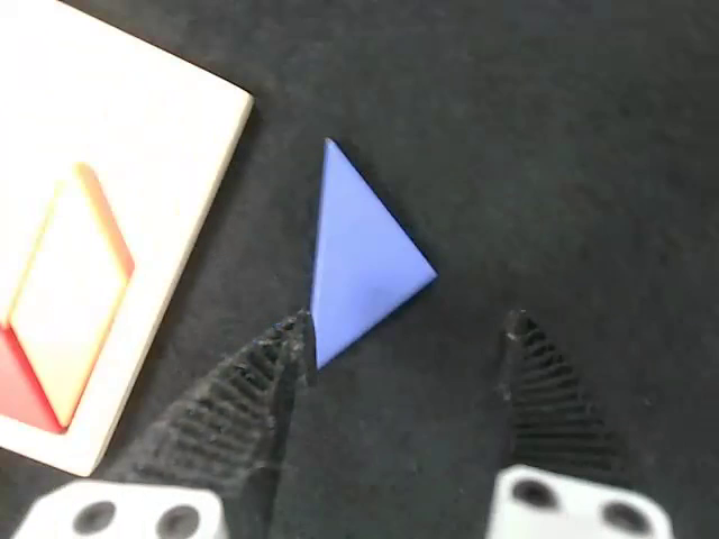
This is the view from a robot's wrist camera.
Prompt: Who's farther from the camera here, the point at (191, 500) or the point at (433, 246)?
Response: point at (433, 246)

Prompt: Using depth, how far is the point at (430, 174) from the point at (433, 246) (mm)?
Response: 21

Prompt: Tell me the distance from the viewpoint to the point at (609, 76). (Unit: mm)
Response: 149

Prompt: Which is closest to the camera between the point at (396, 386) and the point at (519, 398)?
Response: point at (519, 398)

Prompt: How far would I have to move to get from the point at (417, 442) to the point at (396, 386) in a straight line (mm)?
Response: 21

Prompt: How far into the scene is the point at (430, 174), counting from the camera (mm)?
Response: 151

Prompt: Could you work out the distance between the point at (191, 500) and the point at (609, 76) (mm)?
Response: 151

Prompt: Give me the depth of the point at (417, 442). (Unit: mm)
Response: 165

